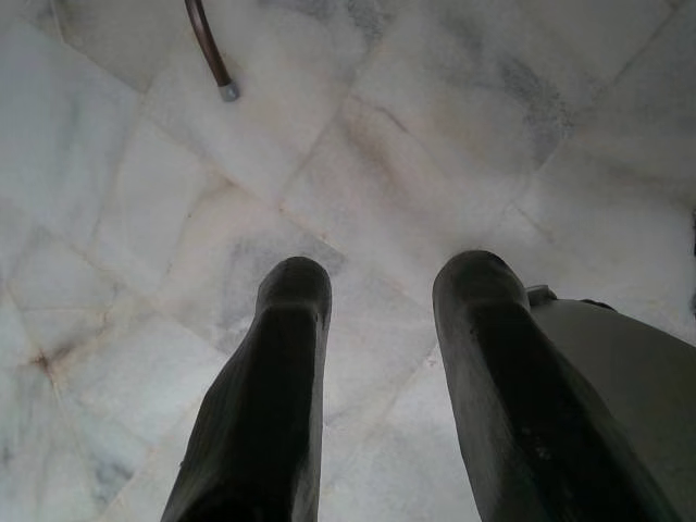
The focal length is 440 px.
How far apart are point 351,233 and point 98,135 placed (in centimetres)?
41.6

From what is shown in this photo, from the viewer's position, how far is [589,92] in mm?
556

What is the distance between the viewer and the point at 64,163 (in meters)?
0.684

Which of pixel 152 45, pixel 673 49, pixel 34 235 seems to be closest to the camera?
pixel 673 49

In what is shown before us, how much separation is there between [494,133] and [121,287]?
0.596 metres

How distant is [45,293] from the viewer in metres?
0.723

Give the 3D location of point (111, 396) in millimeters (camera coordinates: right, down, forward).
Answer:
(-393, 223, 724)

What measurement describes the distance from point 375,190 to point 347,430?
0.350 metres

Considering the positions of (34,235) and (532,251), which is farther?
(34,235)

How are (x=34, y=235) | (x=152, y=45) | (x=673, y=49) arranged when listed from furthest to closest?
(x=34, y=235)
(x=152, y=45)
(x=673, y=49)

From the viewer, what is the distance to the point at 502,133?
0.562 m

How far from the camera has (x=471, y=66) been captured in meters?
0.573

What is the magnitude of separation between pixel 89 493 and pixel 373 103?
793 mm

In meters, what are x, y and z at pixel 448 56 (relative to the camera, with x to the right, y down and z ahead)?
(0.128, -0.268, 0.576)

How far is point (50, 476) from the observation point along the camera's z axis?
76.8 cm

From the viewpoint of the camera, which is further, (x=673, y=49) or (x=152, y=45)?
(x=152, y=45)

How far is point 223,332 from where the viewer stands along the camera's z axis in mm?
669

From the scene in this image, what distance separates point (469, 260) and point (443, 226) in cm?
50.7

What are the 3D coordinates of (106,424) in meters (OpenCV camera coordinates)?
(-0.408, 0.273, 0.733)

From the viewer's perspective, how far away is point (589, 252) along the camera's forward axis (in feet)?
1.842

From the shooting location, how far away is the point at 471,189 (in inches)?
22.72

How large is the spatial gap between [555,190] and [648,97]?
0.159m

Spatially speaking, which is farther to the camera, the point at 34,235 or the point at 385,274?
the point at 34,235
